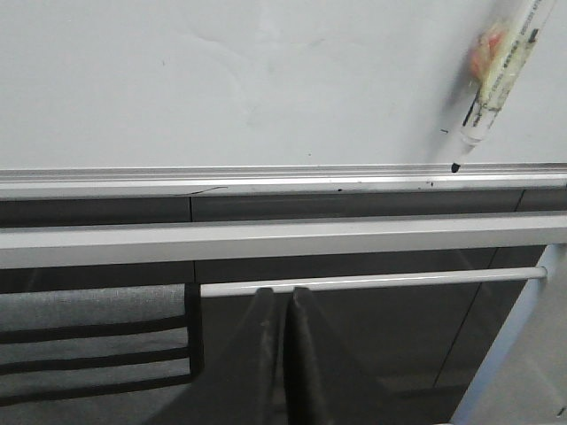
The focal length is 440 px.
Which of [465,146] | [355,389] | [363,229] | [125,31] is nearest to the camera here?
[355,389]

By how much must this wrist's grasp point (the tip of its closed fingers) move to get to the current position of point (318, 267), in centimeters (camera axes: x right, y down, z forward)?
(2.7, 2.4, 22.4)

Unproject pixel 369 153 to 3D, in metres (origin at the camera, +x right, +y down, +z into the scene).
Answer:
(0.055, -0.026, 0.279)

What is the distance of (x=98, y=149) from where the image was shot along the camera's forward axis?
25.0 centimetres

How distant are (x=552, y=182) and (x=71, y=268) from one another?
33.9 cm

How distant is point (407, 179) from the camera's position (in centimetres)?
29.1

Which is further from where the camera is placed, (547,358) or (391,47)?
(547,358)

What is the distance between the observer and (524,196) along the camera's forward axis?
1.054ft

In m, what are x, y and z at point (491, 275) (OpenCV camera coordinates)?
(0.174, 0.068, 0.370)

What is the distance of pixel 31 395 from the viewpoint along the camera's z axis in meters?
0.359

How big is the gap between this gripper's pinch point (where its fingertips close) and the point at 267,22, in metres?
0.161

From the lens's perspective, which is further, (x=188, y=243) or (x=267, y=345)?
(x=188, y=243)

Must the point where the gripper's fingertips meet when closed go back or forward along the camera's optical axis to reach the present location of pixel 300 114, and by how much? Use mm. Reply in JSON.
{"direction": "forward", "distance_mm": 139}

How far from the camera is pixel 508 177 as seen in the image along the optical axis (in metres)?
0.303

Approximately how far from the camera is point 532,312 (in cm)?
40.4

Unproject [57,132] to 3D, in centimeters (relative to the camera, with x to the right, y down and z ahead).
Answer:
(-12.4, -3.4, 24.0)

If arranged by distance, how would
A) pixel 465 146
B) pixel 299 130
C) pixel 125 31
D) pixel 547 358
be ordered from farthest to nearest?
pixel 547 358 → pixel 465 146 → pixel 299 130 → pixel 125 31

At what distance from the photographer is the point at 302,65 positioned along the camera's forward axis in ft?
0.782

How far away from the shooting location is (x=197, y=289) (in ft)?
1.081

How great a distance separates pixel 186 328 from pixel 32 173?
0.531 ft

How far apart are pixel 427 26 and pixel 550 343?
15.12 inches

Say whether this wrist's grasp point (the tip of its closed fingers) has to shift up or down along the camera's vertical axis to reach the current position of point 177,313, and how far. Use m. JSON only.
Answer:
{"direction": "down", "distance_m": 0.057}

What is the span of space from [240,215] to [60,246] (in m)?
0.115

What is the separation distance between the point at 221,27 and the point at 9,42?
0.330 ft

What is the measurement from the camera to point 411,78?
25.3 cm

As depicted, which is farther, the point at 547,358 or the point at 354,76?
the point at 547,358

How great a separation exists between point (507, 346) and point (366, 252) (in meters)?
0.219
